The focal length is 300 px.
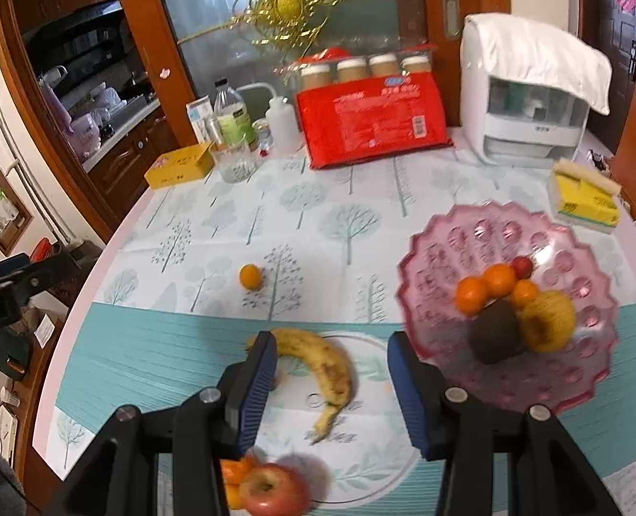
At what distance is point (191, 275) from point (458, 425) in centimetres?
46.0

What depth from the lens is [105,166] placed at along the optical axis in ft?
3.847

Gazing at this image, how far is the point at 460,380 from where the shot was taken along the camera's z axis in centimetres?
22.6

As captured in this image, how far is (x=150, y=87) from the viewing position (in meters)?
1.548

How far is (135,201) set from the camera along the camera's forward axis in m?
1.406

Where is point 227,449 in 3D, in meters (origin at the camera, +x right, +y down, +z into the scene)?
(-0.025, 0.051, 0.064)

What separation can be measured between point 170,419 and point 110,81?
241.3cm

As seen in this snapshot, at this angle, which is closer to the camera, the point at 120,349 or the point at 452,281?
the point at 452,281

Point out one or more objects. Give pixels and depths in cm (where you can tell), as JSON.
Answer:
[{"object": "yellow box", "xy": [584, 198]}, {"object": "pink glass bowl", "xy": [509, 238]}, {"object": "flat white plate", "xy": [379, 470], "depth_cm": 23.3}, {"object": "banana", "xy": [326, 364], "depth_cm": 29.1}, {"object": "apple", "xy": [275, 494], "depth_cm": 19.2}]

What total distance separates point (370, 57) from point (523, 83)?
0.285 meters

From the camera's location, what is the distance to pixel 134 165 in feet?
4.529

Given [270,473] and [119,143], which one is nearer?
[270,473]

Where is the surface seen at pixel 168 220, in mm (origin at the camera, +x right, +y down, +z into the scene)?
(-317, -79, 565)

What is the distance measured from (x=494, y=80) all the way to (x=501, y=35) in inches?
3.33

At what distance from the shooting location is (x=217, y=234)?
500mm

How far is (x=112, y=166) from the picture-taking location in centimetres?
122.1

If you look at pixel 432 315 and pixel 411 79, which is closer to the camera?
pixel 432 315

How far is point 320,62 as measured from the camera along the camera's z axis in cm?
45.9
